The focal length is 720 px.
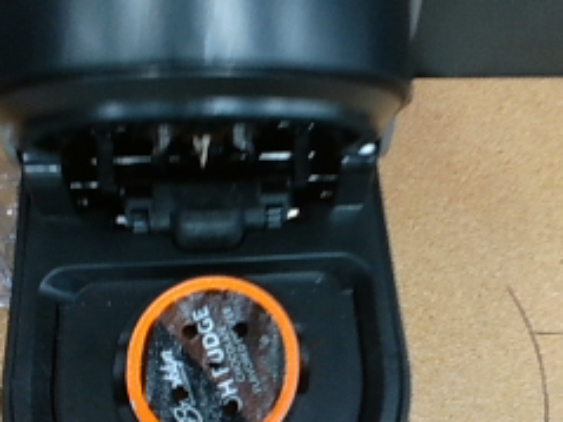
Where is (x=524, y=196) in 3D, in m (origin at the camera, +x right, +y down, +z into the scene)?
(0.192, -0.011, 0.570)

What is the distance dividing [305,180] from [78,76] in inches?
4.54

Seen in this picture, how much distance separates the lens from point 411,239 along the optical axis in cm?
54.5

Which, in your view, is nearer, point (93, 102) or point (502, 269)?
point (93, 102)

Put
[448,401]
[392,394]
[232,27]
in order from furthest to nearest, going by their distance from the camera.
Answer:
1. [448,401]
2. [392,394]
3. [232,27]

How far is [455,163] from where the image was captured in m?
0.581

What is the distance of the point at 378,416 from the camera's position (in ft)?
0.696

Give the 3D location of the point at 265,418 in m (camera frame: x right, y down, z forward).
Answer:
(-0.005, 0.058, 0.202)

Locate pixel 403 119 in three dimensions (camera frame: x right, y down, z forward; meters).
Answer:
(0.102, -0.076, 0.599)

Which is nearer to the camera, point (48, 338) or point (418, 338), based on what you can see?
point (48, 338)

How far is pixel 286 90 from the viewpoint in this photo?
14.4 centimetres

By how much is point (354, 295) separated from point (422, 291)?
0.302 metres

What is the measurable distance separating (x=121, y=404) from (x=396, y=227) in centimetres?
36.8

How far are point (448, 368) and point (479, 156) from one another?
0.599 ft

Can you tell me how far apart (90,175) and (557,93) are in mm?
496

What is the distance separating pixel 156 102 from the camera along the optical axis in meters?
0.141

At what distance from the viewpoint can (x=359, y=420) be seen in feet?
0.715

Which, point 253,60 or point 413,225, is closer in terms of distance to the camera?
point 253,60

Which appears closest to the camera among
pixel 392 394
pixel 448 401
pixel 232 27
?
pixel 232 27

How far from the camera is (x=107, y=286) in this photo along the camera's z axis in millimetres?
233

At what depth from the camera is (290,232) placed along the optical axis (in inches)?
9.31

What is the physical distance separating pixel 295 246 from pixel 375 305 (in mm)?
32

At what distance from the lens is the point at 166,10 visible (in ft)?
0.438
